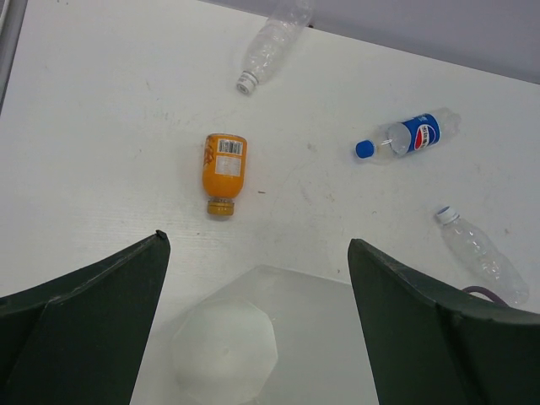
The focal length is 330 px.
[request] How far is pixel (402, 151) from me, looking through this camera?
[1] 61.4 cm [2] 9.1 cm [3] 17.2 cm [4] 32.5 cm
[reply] 1
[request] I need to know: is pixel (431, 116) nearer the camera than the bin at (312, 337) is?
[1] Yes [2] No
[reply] 2
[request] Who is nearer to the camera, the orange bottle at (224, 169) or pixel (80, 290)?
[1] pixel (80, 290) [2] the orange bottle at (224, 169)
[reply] 1
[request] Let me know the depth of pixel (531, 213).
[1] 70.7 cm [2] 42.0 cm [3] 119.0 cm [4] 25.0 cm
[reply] 1
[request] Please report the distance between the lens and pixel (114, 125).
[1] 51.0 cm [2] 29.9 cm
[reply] 1
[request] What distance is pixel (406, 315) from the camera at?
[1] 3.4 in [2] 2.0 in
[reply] 1
